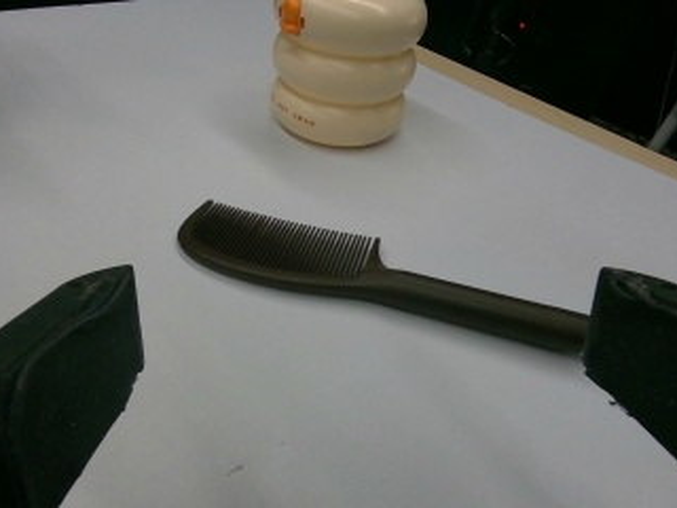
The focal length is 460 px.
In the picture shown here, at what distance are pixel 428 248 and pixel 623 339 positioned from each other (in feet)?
0.59

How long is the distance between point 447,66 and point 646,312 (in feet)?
1.69

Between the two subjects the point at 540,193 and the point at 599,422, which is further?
the point at 540,193

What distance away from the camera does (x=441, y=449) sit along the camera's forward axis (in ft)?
0.58

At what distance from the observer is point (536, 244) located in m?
0.28

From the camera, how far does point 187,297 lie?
0.22 meters

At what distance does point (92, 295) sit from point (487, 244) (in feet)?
0.78

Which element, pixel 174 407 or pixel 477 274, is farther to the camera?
pixel 477 274

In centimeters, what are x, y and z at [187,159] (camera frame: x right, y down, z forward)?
(-10.1, -6.3, 30.3)

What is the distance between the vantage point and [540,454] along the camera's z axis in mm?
180

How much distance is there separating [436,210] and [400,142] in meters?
0.08

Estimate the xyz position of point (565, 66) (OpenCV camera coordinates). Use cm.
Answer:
(80.0, -66.0, 163.6)

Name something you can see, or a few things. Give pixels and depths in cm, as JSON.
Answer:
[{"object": "cup", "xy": [348, 68], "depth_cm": 29.0}, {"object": "comb", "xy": [320, 261], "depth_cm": 23.3}]

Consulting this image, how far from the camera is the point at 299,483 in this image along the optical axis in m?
0.16

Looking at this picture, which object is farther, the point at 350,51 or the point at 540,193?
the point at 540,193

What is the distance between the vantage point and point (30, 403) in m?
0.05

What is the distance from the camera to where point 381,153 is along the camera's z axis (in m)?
0.34

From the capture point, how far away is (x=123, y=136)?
1.032 ft
